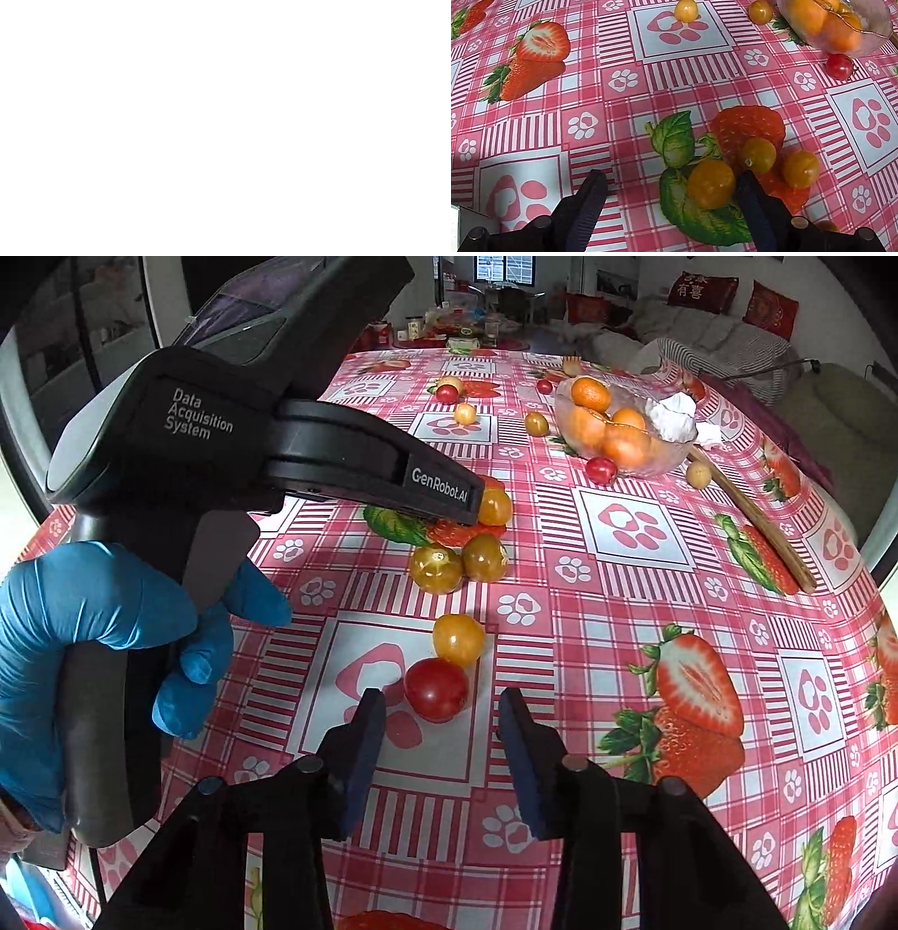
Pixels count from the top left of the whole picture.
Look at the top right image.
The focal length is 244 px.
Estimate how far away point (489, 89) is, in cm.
15.5
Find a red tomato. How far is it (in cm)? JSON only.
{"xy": [839, 66], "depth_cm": 14.9}
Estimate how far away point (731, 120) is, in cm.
14.2
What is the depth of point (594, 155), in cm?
13.0
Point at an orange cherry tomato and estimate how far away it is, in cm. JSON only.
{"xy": [711, 183], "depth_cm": 10.4}
